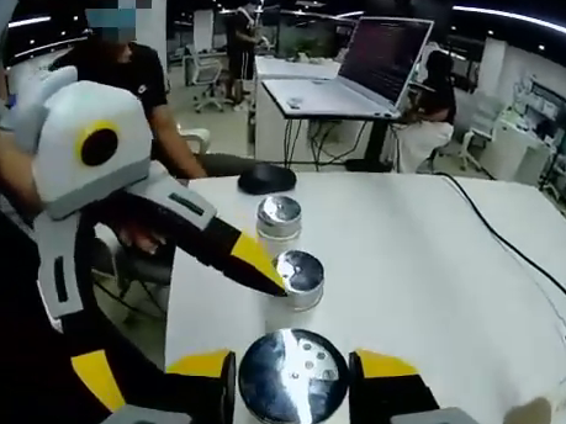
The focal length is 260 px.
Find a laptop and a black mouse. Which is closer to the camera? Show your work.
Laptop: pixel (366, 90), depth ≈ 57.1 cm
Black mouse: pixel (265, 179), depth ≈ 43.3 cm
Compare the depths: 43.3 < 57.1
Answer: black mouse
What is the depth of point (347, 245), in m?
0.357
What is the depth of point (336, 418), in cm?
19.0
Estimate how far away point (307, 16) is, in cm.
311.7
